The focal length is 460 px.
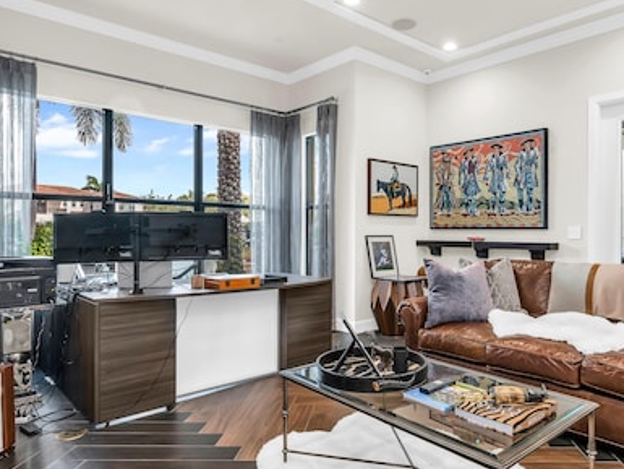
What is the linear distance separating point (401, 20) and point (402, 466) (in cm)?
370

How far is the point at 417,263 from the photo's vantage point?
5314mm

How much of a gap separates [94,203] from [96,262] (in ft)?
5.88

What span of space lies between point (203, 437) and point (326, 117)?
346 cm

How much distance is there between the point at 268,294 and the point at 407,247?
224cm

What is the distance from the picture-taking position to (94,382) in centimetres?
279

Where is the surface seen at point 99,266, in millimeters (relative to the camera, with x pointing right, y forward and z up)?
(-1659, 4022, -258)

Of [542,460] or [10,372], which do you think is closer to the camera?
[542,460]

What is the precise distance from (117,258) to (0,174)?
1.49m

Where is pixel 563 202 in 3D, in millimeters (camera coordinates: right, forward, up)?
(2351, 3989, 304)

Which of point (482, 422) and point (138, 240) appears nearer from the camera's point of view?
point (482, 422)

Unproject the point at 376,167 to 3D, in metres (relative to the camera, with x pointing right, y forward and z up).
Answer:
(0.73, 4.95, 0.72)

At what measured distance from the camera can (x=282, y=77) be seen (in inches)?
224

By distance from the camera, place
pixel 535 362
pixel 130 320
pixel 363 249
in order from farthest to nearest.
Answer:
pixel 363 249
pixel 130 320
pixel 535 362

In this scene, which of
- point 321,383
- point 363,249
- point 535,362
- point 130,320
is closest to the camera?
point 321,383

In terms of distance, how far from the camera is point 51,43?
4327 millimetres

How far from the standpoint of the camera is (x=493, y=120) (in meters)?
4.59

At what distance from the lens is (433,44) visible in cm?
460

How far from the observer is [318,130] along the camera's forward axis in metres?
5.14

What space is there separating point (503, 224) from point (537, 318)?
1.68 m

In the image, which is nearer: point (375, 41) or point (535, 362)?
point (535, 362)

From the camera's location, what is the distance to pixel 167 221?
3218 millimetres

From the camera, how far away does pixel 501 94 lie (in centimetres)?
452
